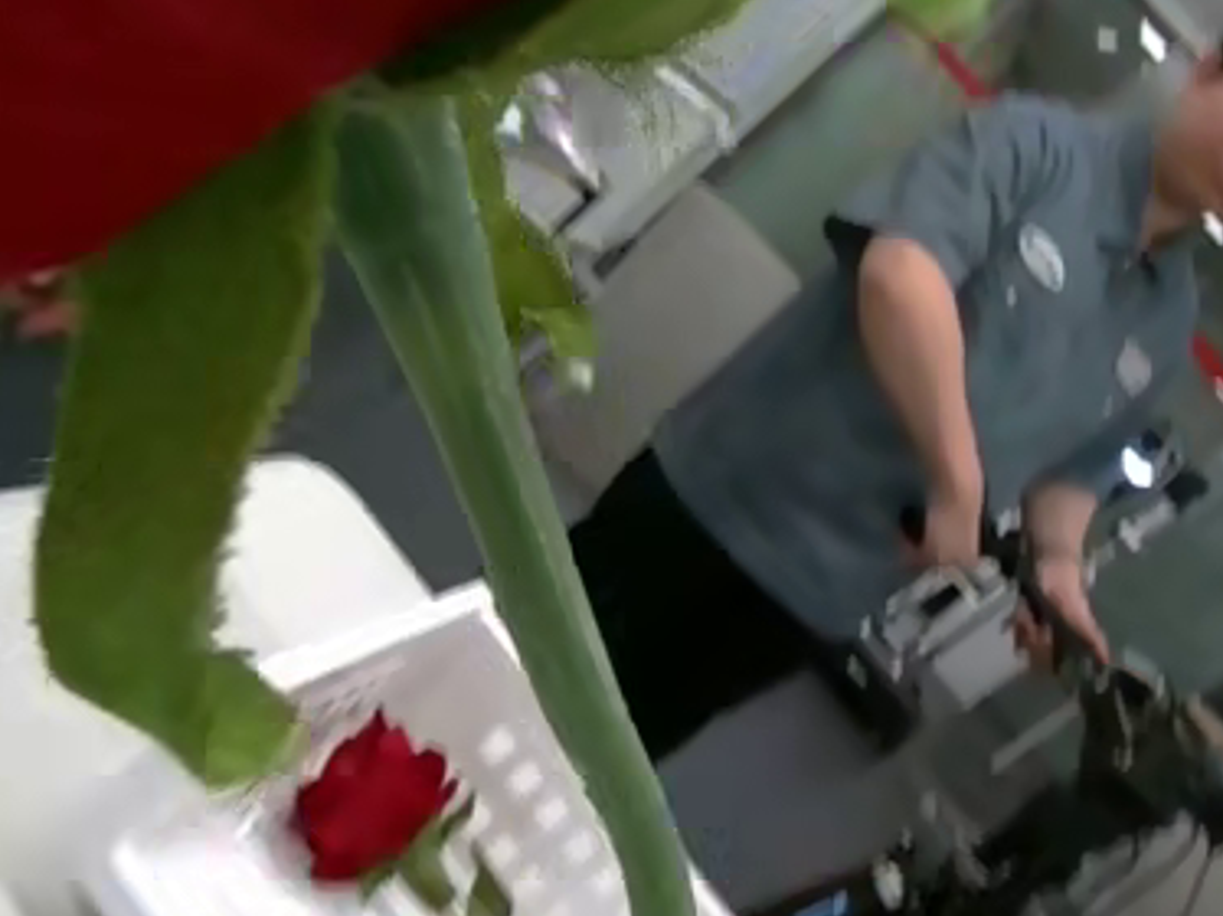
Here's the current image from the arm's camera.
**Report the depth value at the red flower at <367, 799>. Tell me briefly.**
Measured from the camera, the red flower at <367, 799> is 62.6 centimeters away.

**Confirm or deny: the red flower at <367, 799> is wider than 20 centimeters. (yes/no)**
No

